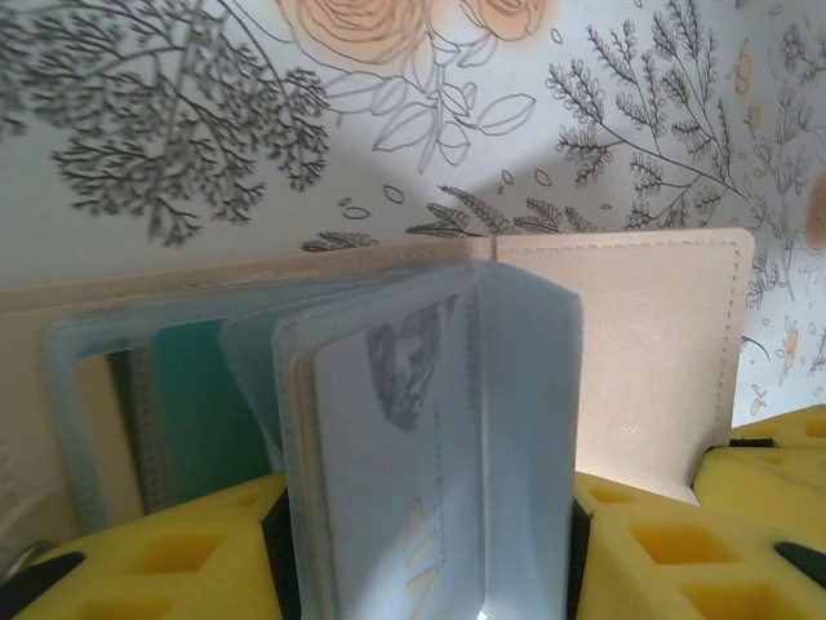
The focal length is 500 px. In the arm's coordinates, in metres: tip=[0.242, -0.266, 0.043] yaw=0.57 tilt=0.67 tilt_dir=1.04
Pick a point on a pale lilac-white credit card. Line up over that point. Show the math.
Pale lilac-white credit card: pixel (400, 439)
Where the gripper would land: (423, 492)
Gap right in the picture: about -0.005 m
Gap up in the picture: about 0.013 m
Picture right, in the arm's axes = (cos(yaw), sin(yaw)) = (cos(0.57), sin(0.57)) = (0.842, 0.540)
Picture up, in the arm's axes = (-sin(yaw), cos(yaw)) = (-0.540, 0.842)
Move = gap right * picture right + gap up * picture up = -0.005 * (0.842, 0.540) + 0.013 * (-0.540, 0.842) = (-0.011, 0.008) m
Goal = tip + move = (0.242, -0.266) + (-0.011, 0.008) = (0.231, -0.258) m
Length of the move = sqrt((-0.011)^2 + 0.008^2) = 0.014 m
Lined up before moving (within 0.02 m)? 0.014 < 0.02, so yes
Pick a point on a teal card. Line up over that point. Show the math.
Teal card: pixel (200, 401)
Where the gripper would land: (423, 492)
Gap right in the picture: about -0.033 m
Gap up in the picture: about 0.020 m
Picture right, in the arm's axes = (cos(yaw), sin(yaw)) = (cos(0.57), sin(0.57)) = (0.842, 0.540)
Picture up, in the arm's axes = (-sin(yaw), cos(yaw)) = (-0.540, 0.842)
Move = gap right * picture right + gap up * picture up = -0.033 * (0.842, 0.540) + 0.020 * (-0.540, 0.842) = (-0.039, -0.001) m
Goal = tip + move = (0.242, -0.266) + (-0.039, -0.001) = (0.203, -0.267) m
Length of the move = sqrt((-0.039)^2 + (-0.001)^2) = 0.039 m
Lined up before moving (within 0.02 m)? 0.039 >= 0.02, so no
